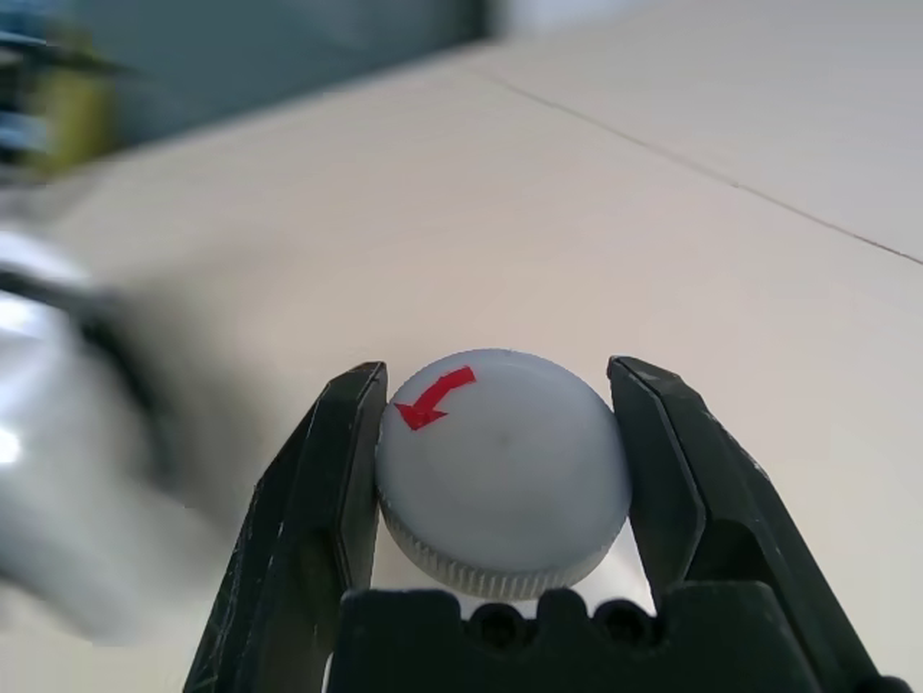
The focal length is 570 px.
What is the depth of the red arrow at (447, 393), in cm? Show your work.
Actual size ~ 1.7 cm
Edges: (404, 420), (474, 377)
Size in the image = sqrt((474 - 404)**2 + (420 - 377)**2) = 82 px
Depth = focal length * actual size / size in the image = 570 * 1.7 / 82 = 11.8 cm
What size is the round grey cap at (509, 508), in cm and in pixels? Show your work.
Actual size ~ 5.1 cm
Edges: (474, 350), (529, 599)
Size in the image = sqrt((529 - 474)**2 + (599 - 350)**2) = 255 px
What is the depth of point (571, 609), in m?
0.06
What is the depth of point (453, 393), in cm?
11.5
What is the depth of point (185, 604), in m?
0.27
